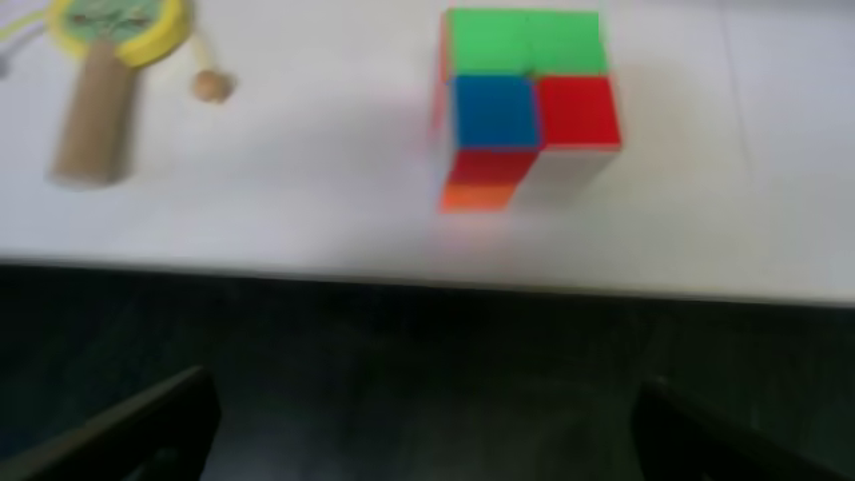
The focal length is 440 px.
how far is the rattle @ x=108, y=72 off the gripper centerline, left or right?

left 12.3 cm

How much farther forward along the tool axis is the rattle @ x=108, y=72 than the fingertips?

about 10.1 cm

How far left or right should I steer the arm to line up with the cube @ x=528, y=107?

right 2.7 cm

What's the approach-axis offset to the cube @ x=528, y=107 from the fingertips?

about 5.2 cm

In the gripper's own coordinates, how far up or down is the rattle @ x=108, y=72 from its approach axis?

up 5.3 cm

